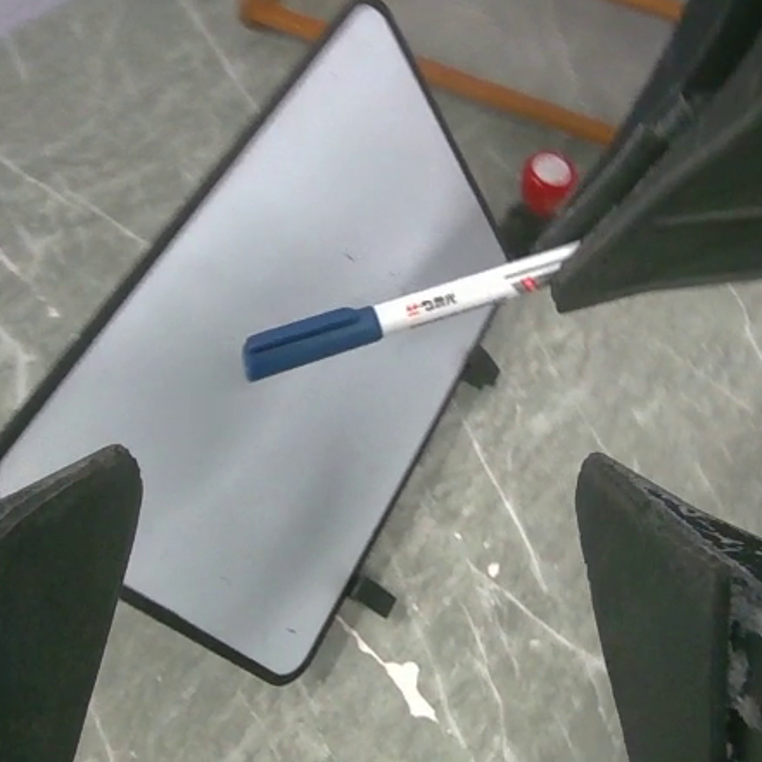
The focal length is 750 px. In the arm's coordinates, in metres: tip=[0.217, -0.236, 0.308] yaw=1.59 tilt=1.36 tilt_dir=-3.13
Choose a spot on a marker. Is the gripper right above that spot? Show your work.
Marker: pixel (419, 315)
Where the gripper would land: (341, 647)
Offset right in the picture ≈ 0.017 m
Offset up in the picture ≈ 0.060 m
Picture right, in the arm's axes = (cos(yaw), sin(yaw)) = (cos(1.59), sin(1.59)) = (-0.019, 1.000)
Picture up, in the arm's axes = (-sin(yaw), cos(yaw)) = (-1.000, -0.019)
Move = offset right · picture right + offset up · picture up = 0.017 · (-0.019, 1.000) + 0.060 · (-1.000, -0.019) = (-0.060, 0.016) m
Target = tip + move = (0.217, -0.236) + (-0.060, 0.016) = (0.157, -0.220) m
Length of the move = √((-0.060)² + 0.016²) = 0.062 m
Lined up (within 0.02 m)? 0.062 ≥ 0.02, so no
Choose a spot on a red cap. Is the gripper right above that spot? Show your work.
Red cap: pixel (548, 177)
Where the gripper would land: (341, 647)
Offset right in the picture ≈ 0.121 m
Offset up in the picture ≈ 0.278 m
Picture right, in the arm's axes = (cos(yaw), sin(yaw)) = (cos(1.59), sin(1.59)) = (-0.019, 1.000)
Picture up, in the arm's axes = (-sin(yaw), cos(yaw)) = (-1.000, -0.019)
Move = offset right · picture right + offset up · picture up = 0.121 · (-0.019, 1.000) + 0.278 · (-1.000, -0.019) = (-0.280, 0.116) m
Target = tip + move = (0.217, -0.236) + (-0.280, 0.116) = (-0.063, -0.120) m
Length of the move = √((-0.280)² + 0.116²) = 0.303 m
Lined up (within 0.02 m)? 0.303 ≥ 0.02, so no
